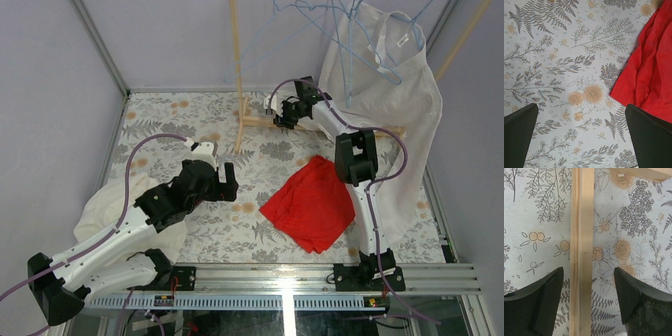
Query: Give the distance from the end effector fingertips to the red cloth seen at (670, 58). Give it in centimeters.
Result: around 30.5 centimetres
